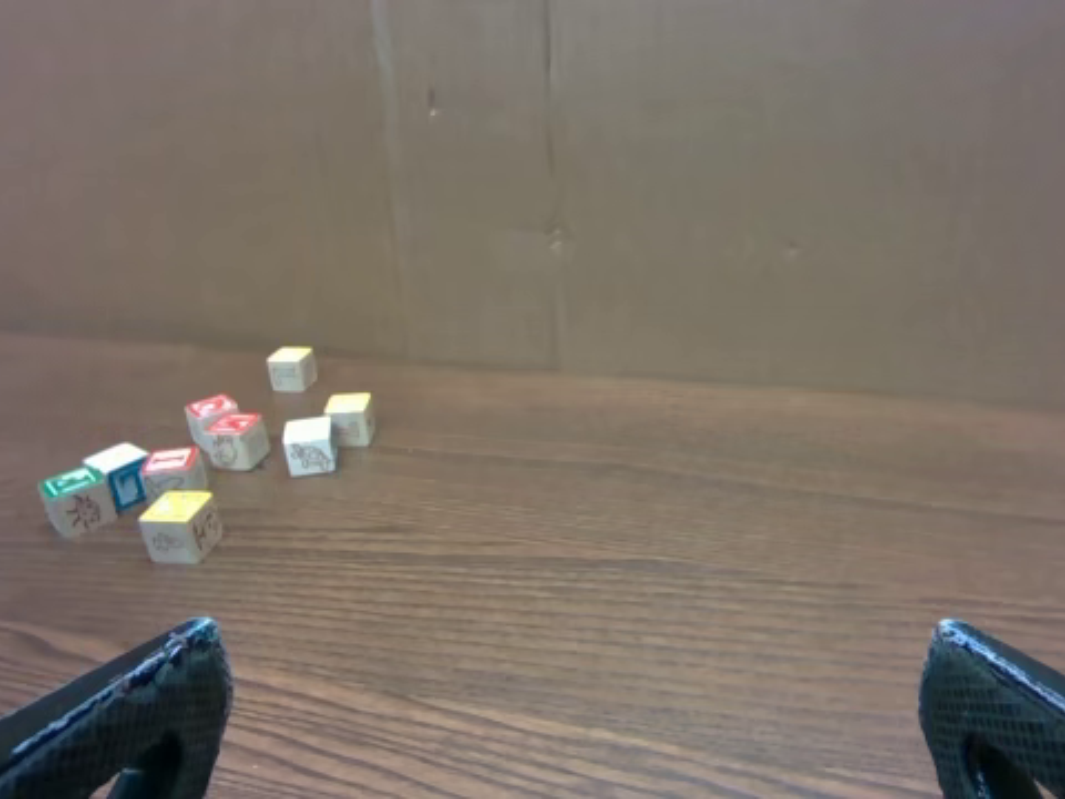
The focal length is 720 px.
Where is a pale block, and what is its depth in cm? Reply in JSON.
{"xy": [180, 524], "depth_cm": 40.1}
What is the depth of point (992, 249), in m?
0.526
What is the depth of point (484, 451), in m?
0.523
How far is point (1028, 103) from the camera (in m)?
0.482
